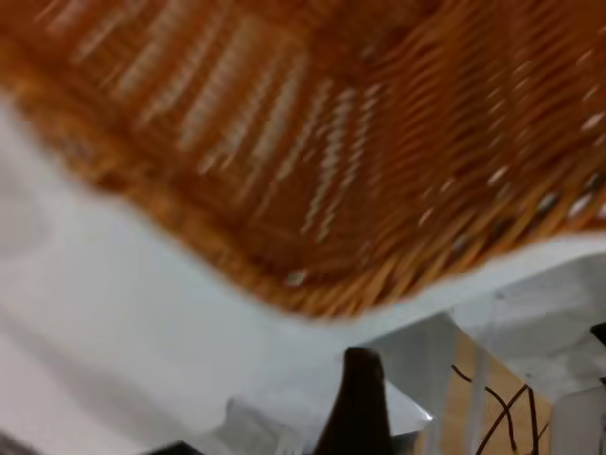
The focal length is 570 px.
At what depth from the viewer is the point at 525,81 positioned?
0.539ft

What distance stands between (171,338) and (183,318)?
40mm

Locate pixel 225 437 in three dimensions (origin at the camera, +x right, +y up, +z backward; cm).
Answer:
(-7.5, -21.3, -60.3)

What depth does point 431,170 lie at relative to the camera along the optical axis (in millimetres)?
185

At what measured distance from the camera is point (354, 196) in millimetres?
216

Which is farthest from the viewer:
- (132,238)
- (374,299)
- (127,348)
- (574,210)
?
(127,348)

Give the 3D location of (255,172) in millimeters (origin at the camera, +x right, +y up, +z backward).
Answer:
(-16, 23, -221)

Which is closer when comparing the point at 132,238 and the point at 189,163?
the point at 189,163

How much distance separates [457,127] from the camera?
0.182 meters

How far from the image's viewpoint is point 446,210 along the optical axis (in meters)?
0.169

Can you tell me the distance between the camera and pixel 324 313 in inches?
7.98

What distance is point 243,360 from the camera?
1.530 ft

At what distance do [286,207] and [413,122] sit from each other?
5.6cm

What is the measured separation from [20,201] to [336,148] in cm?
24.7

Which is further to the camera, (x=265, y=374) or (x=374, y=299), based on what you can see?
(x=265, y=374)

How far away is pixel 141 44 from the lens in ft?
0.718

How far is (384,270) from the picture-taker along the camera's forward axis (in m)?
0.182

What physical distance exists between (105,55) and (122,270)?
0.237 meters

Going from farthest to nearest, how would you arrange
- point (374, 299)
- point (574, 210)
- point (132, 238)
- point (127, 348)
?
point (127, 348), point (132, 238), point (374, 299), point (574, 210)

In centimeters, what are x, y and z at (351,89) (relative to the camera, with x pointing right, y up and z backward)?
(2.3, 6.0, -24.3)

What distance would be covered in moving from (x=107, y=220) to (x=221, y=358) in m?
0.163

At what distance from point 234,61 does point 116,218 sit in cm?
17.6

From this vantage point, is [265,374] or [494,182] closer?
[494,182]
